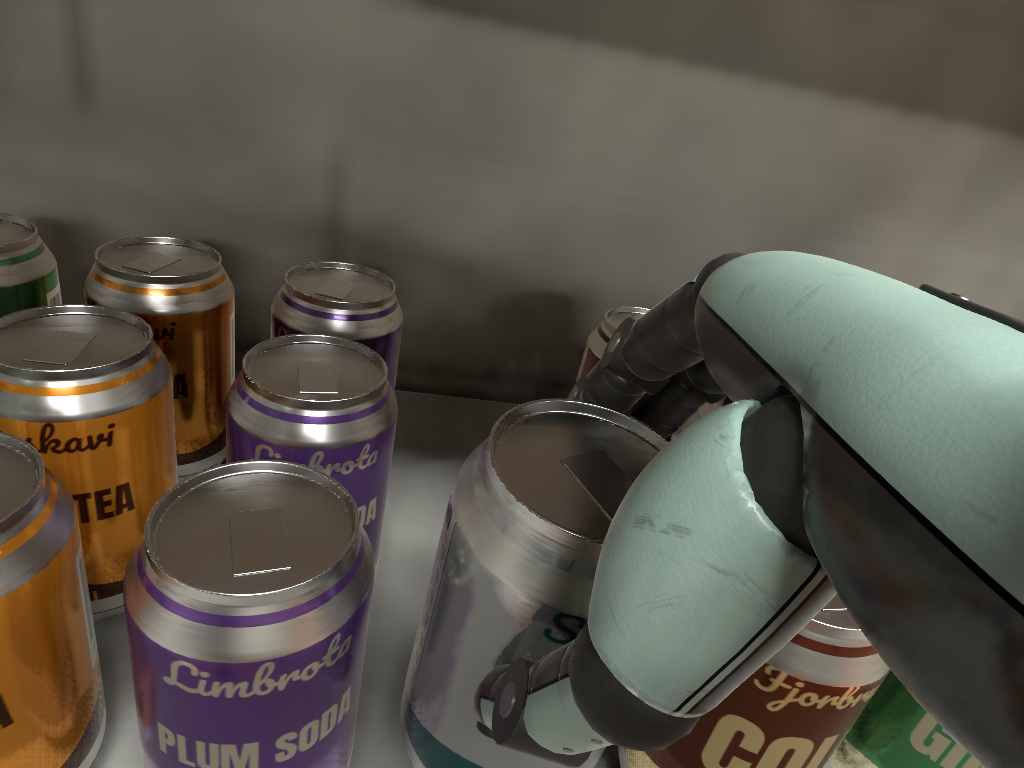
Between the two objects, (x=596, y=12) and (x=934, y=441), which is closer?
(x=934, y=441)

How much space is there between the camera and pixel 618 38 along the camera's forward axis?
0.415 metres

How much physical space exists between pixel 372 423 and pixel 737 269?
169 millimetres

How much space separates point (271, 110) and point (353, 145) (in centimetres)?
5.2

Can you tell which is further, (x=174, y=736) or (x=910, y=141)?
(x=910, y=141)

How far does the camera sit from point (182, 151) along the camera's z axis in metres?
0.424

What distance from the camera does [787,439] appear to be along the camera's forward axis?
3.28 inches

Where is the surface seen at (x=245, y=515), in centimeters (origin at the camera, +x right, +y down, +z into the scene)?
(-7.4, 3.6, 18.6)

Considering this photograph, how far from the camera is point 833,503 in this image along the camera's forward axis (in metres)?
0.072

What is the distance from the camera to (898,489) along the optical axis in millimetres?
65

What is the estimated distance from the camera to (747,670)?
0.309ft

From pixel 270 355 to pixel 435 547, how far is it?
0.147m

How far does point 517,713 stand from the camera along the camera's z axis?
129mm

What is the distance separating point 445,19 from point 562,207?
13.7 centimetres

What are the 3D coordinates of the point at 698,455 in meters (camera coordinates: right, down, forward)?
(0.025, 0.010, 0.090)

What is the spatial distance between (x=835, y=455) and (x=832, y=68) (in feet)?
1.490

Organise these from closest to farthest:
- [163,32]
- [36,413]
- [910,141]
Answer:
[36,413] → [163,32] → [910,141]

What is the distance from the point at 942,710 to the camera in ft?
0.203

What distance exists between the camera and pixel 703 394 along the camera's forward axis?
0.622 feet

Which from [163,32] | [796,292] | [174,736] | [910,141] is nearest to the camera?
[796,292]

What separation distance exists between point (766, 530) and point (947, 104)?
0.500m

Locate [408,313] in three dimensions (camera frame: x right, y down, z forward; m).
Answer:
(-0.076, -0.052, 0.492)

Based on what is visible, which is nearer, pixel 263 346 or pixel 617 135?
pixel 263 346
